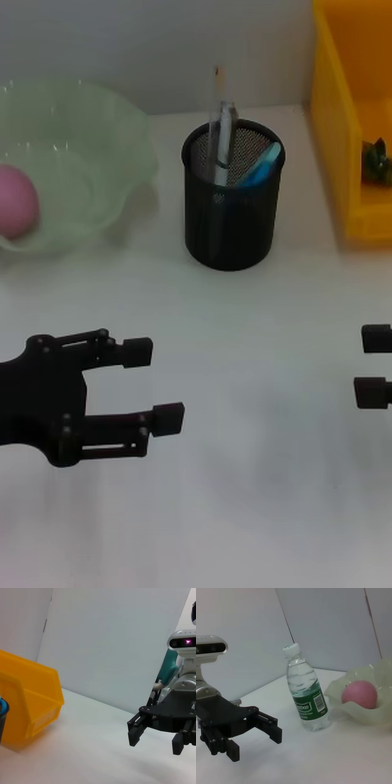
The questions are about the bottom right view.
1. I'm curious how long the bottle @ <307, 696> is.
[A] 17.9 cm [B] 10.3 cm [C] 31.2 cm
A
2. What does the bottle @ <307, 696> measure across?
[A] 8.8 cm [B] 5.8 cm [C] 2.5 cm [D] 3.8 cm
B
3. I need to know which of the pale green fruit plate @ <379, 714> and the bottle @ <307, 696> is farther from the camera.
[A] the bottle [B] the pale green fruit plate
A
